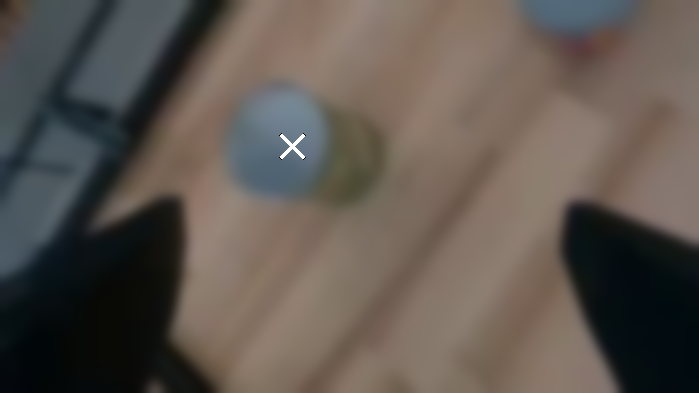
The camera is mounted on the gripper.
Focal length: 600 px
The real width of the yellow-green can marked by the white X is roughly 0.059 m.
